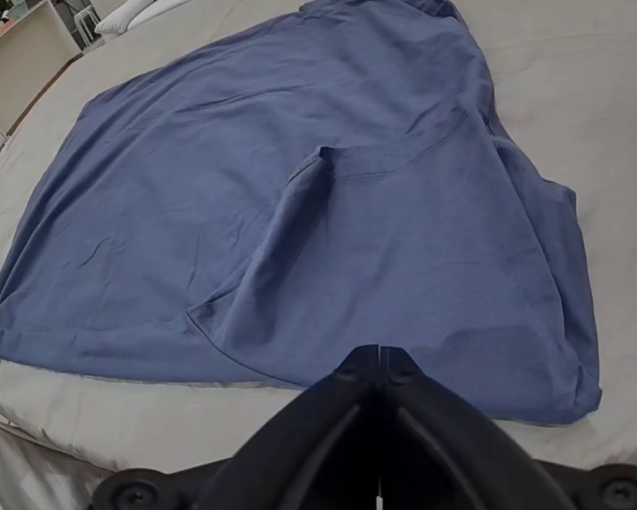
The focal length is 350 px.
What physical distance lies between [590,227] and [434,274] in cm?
10.9

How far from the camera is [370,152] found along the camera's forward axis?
26.1 cm

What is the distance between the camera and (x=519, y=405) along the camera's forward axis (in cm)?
15.0

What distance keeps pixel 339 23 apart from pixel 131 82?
402mm

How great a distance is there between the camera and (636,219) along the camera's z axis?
16.8cm

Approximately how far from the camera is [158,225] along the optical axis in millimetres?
307

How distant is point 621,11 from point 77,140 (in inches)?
33.73

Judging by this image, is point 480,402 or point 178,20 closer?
point 480,402

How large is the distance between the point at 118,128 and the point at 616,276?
1.923 feet

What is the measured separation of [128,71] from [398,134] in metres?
0.658

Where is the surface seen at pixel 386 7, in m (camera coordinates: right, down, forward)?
(0.073, -0.294, 0.345)

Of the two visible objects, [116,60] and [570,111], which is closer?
[570,111]

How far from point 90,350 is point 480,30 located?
50.8 centimetres

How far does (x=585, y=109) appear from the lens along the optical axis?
21.8 centimetres

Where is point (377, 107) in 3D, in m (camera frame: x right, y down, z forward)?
(0.049, -0.128, 0.287)

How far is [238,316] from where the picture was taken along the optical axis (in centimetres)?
22.4

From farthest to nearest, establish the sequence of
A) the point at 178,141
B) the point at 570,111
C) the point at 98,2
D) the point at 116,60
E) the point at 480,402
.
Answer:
the point at 98,2 > the point at 116,60 > the point at 178,141 > the point at 570,111 > the point at 480,402

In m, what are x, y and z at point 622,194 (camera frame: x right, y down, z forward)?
(0.207, -0.034, 0.178)

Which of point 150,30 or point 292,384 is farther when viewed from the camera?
point 150,30

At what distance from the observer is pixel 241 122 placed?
0.339 m

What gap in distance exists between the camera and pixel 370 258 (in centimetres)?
22.3

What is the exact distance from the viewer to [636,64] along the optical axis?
8.51 inches

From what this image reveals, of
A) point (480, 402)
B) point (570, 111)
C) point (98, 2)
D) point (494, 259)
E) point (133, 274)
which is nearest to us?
point (480, 402)
